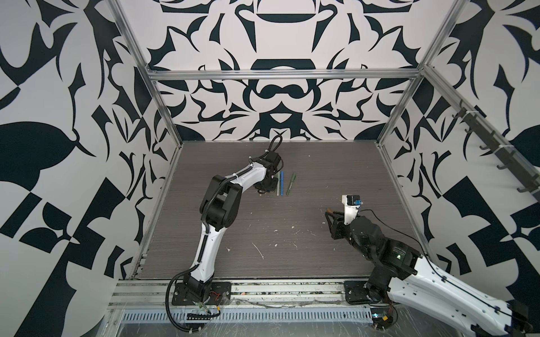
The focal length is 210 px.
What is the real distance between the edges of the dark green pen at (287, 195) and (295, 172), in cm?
13.1
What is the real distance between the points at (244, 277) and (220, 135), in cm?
77.9
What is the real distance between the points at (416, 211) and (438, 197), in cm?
15.3
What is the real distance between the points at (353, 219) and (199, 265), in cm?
46.3
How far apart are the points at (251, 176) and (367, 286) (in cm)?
51.4
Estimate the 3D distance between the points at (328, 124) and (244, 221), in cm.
71.3
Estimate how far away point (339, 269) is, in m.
0.81
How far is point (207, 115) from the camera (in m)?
1.16
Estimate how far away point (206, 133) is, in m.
1.26
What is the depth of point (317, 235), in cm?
89.5
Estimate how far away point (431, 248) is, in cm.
89.7
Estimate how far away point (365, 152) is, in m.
1.24
